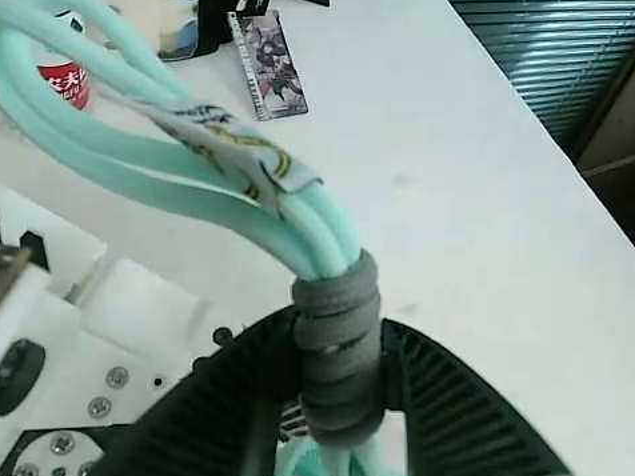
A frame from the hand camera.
Operator: What's the depth to the spot at pixel (594,386)?
A) 48 cm B) 88 cm C) 26 cm D) 161 cm
Robot: A
Operator: Is it the fuzzy grey collar at (339,350) or the spot at pixel (135,14) that's farther from the camera?
A) the fuzzy grey collar at (339,350) B) the spot at pixel (135,14)
Robot: B
Operator: I'd like to know which is nearer the camera: the spot at pixel (419,11) or the spot at pixel (194,135).
A) the spot at pixel (419,11) B) the spot at pixel (194,135)
Robot: B
Operator: Distance between the fuzzy grey collar at (339,350) and the spot at pixel (194,135) please
A) 8 cm B) 5 cm C) 15 cm
Robot: B
